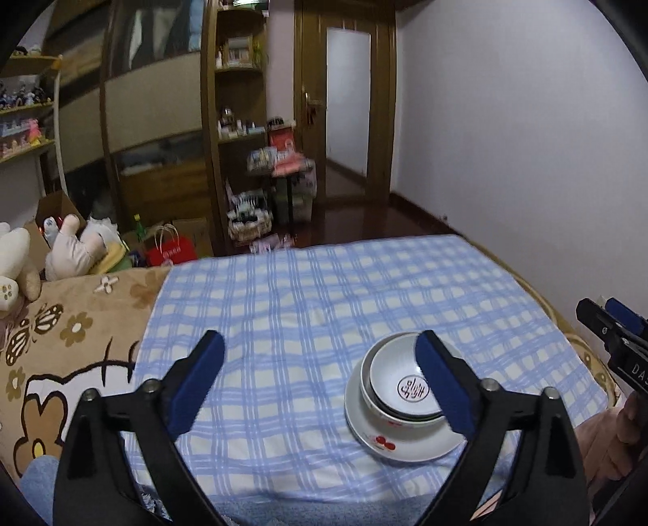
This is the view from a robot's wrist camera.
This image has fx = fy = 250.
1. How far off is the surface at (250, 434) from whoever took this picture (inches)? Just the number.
10.1
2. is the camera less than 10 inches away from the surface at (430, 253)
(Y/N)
N
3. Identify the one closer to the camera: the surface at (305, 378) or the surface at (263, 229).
surface at (305, 378)
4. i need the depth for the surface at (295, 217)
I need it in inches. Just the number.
71.6
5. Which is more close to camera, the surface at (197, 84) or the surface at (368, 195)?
surface at (197, 84)
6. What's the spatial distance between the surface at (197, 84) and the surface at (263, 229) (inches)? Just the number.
38.2
